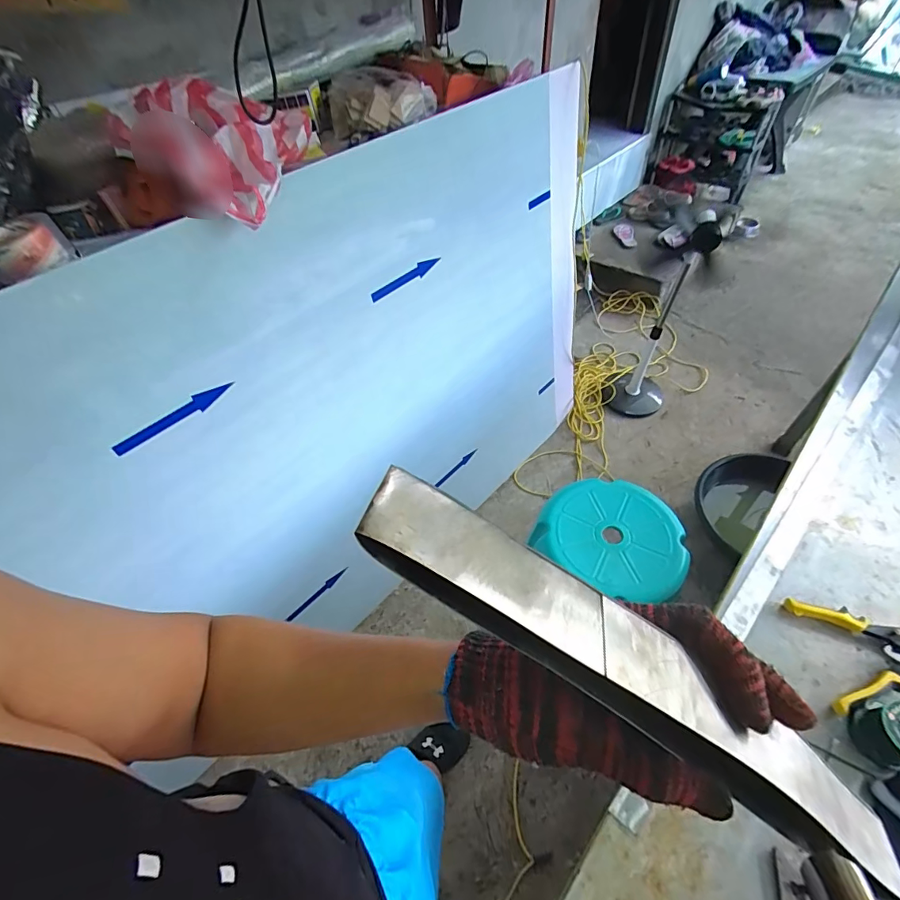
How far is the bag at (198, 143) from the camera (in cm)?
77.9
